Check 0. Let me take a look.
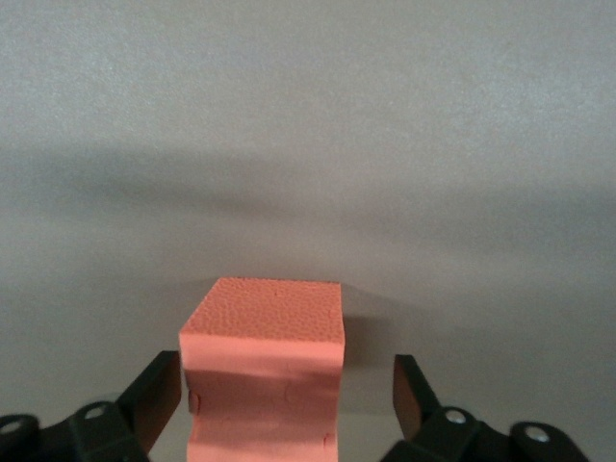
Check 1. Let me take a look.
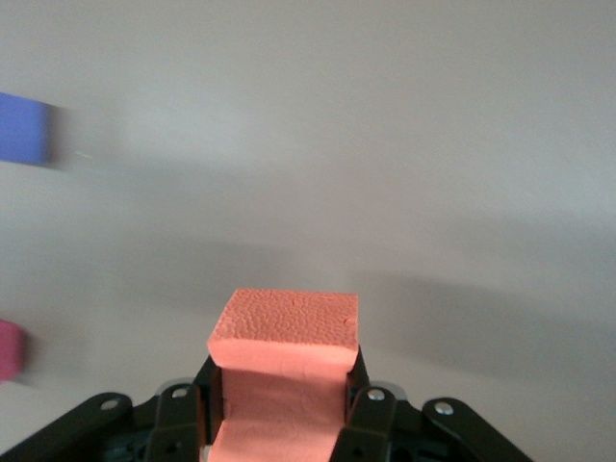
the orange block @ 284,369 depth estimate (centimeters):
13.5
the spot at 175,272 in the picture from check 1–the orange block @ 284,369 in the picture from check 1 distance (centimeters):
24.9
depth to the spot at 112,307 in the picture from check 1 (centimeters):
37.3
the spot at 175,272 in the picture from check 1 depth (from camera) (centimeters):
35.3
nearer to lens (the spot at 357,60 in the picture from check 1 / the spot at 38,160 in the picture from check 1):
spot at 357,60 in the picture from check 1
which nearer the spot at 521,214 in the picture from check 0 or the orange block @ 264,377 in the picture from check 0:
orange block @ 264,377 in the picture from check 0
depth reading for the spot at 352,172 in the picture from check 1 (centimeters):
30.8
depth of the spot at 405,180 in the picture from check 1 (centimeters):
30.1
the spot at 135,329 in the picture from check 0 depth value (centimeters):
18.7
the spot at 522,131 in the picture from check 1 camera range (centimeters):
27.9
